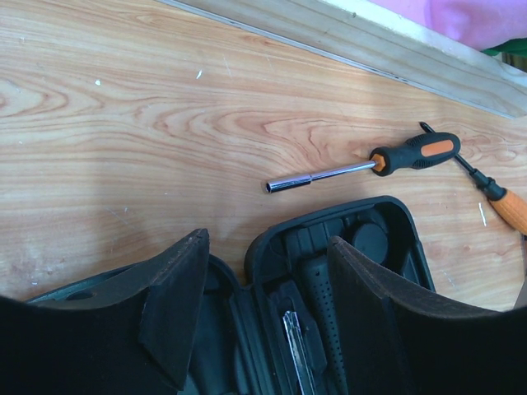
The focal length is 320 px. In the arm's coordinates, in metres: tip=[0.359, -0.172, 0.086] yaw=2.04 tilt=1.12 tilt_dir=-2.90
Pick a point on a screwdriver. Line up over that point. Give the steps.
Screwdriver: at (412, 153)
Spot straight below the gripper: (221, 246)
Gap right in the picture: about 0.154 m
Gap up in the picture: about 0.082 m
Picture right, in the arm's axes = (cos(yaw), sin(yaw)) = (cos(2.04), sin(2.04)) = (-0.452, 0.892)
Picture up, in the arm's axes = (-sin(yaw), cos(yaw)) = (-0.892, -0.452)
Move = gap right * picture right + gap up * picture up = 0.154 * (-0.452, 0.892) + 0.082 * (-0.892, -0.452) = (-0.143, 0.100) m
Goal = tip + move = (0.359, -0.172) + (-0.143, 0.100) = (0.216, -0.072) m
Length of the move = sqrt((-0.143)^2 + 0.100^2) = 0.174 m
Already lined up (within 0.02 m)? 0.174 >= 0.02, so no
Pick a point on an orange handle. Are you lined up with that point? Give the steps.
Orange handle: at (506, 207)
Spot straight below the gripper: (221, 246)
Gap right in the picture: about 0.305 m
Gap up in the picture: about 0.053 m
Picture right, in the arm's axes = (cos(yaw), sin(yaw)) = (cos(2.04), sin(2.04)) = (-0.452, 0.892)
Picture up, in the arm's axes = (-sin(yaw), cos(yaw)) = (-0.892, -0.452)
Move = gap right * picture right + gap up * picture up = 0.305 * (-0.452, 0.892) + 0.053 * (-0.892, -0.452) = (-0.185, 0.248) m
Goal = tip + move = (0.359, -0.172) + (-0.185, 0.248) = (0.174, 0.076) m
Length of the move = sqrt((-0.185)^2 + 0.248^2) = 0.309 m
Lined up (within 0.02 m)? 0.309 >= 0.02, so no
